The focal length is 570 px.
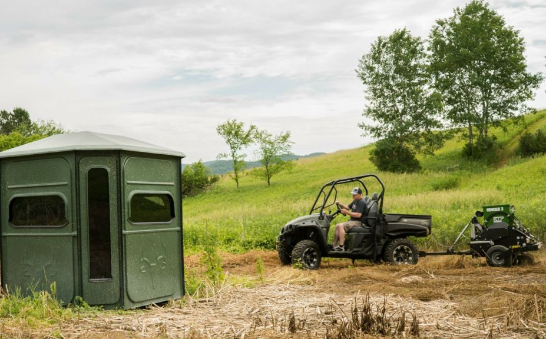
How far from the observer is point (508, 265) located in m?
11.9

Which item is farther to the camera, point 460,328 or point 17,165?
point 17,165

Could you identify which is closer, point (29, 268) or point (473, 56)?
point (29, 268)

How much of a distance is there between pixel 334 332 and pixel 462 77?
146 feet

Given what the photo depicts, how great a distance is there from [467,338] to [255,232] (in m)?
12.5

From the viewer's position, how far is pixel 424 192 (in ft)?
101

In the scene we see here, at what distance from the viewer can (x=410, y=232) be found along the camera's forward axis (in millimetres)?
12586

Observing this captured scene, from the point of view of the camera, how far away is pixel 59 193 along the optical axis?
7375 millimetres

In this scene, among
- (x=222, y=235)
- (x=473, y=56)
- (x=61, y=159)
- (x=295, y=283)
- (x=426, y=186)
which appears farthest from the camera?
(x=473, y=56)

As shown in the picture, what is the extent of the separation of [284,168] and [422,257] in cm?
3921

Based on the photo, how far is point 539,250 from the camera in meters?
14.1

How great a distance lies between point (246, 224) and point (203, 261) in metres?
11.1

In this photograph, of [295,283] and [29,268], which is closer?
[29,268]

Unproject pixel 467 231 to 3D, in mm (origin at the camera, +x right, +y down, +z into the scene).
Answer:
(5156, 1648, 15031)

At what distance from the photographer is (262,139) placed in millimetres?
53531

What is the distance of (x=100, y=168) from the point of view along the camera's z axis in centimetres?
736

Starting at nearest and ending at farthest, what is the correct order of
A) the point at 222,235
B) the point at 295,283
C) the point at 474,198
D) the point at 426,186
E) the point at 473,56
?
1. the point at 295,283
2. the point at 222,235
3. the point at 474,198
4. the point at 426,186
5. the point at 473,56

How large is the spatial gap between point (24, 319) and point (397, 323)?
422 centimetres

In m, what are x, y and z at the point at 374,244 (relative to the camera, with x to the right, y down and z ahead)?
(2.23, 1.64, 12.38)

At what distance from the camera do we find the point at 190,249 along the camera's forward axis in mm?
17281

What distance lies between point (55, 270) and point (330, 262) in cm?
787

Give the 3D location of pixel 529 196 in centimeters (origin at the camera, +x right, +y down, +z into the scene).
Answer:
(1089, 114, 2409)

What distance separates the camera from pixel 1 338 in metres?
5.80
